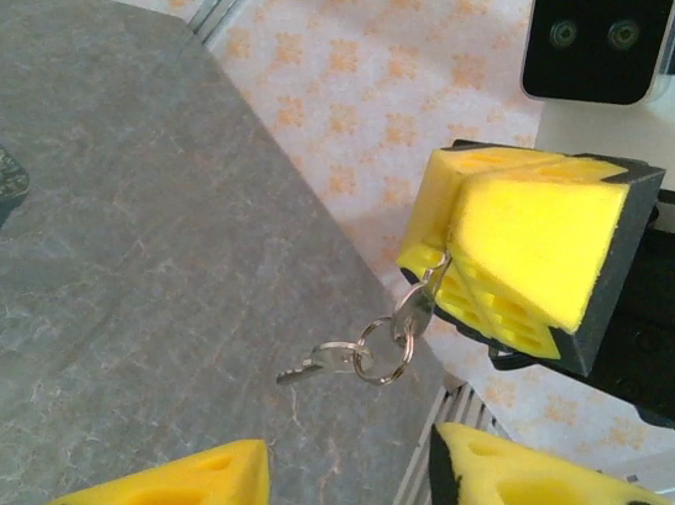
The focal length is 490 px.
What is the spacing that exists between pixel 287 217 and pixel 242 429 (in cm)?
32.4

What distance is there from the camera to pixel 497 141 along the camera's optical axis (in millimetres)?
687

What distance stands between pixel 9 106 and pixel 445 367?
2.217 feet

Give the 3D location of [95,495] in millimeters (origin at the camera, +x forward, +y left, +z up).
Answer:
(68, 34, -35)

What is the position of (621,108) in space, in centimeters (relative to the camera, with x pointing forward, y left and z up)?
(16.1, -9.4, 4.8)

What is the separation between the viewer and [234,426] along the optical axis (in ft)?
1.343

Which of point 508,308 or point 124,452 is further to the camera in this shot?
point 124,452

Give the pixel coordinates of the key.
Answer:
(302, 369)

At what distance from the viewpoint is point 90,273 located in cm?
39.3

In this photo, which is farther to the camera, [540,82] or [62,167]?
[62,167]

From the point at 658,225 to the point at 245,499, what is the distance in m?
0.146

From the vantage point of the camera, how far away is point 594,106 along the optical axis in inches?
6.45

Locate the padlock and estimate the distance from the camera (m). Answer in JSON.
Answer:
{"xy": [419, 300], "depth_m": 0.102}

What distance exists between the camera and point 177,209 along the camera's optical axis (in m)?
0.516

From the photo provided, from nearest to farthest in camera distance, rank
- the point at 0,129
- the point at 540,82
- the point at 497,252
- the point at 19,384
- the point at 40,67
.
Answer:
the point at 497,252 → the point at 540,82 → the point at 19,384 → the point at 0,129 → the point at 40,67

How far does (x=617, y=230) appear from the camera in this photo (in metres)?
0.105

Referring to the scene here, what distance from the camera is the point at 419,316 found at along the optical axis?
4.08 inches

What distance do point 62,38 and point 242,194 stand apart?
0.256 meters

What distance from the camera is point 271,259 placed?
58.7cm
